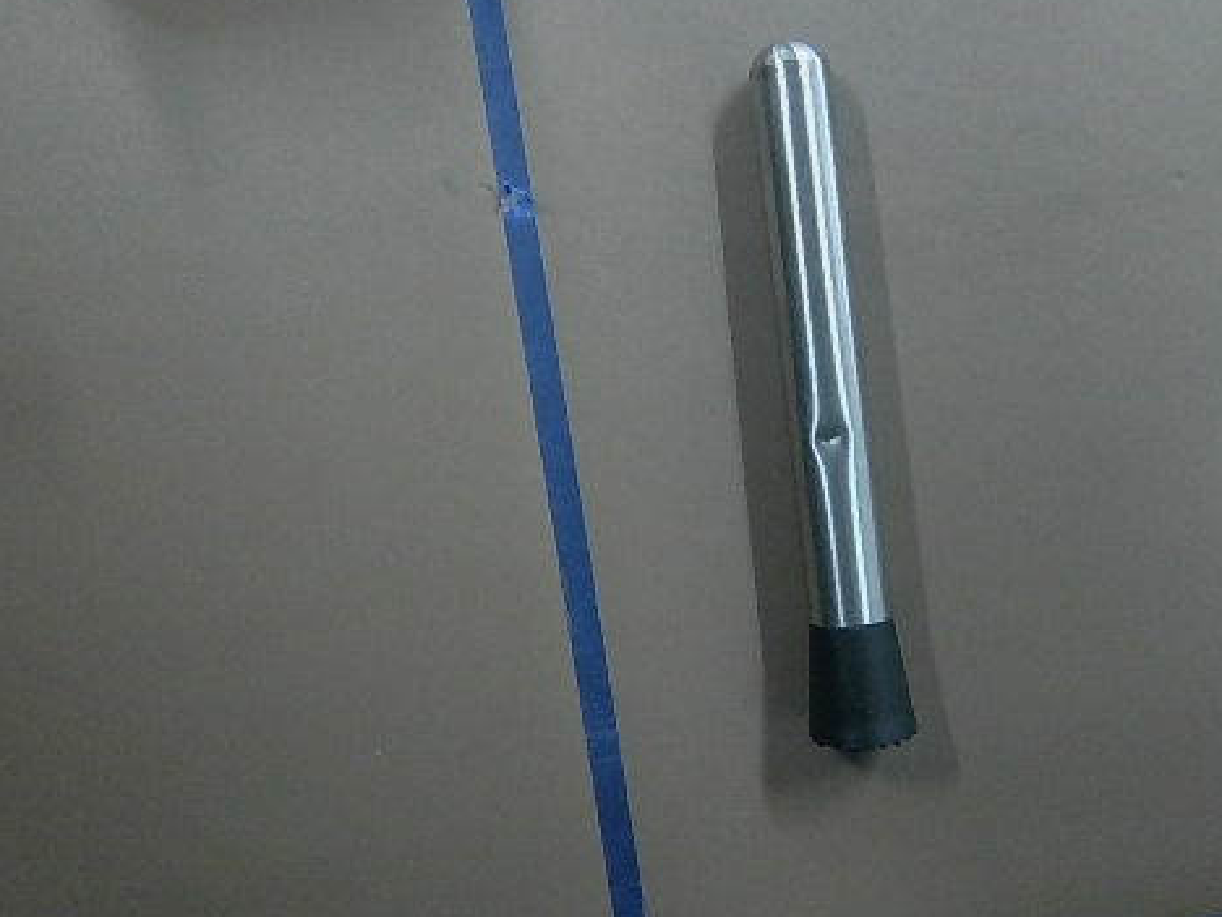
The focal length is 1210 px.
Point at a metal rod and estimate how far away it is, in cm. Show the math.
Pixel: (826, 419)
Edge pixels: (801, 42), (865, 754)
Apparent span = √((865 - 801)² + (754 - 42)²) = 715 px
Real span ≈ 20.8 cm
Distance from the camera = focal length · real span / apparent span = 1210 · 20.8 / 715 = 35.2 cm
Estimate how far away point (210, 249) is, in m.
0.362
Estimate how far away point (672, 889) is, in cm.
37.2
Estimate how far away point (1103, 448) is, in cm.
38.1
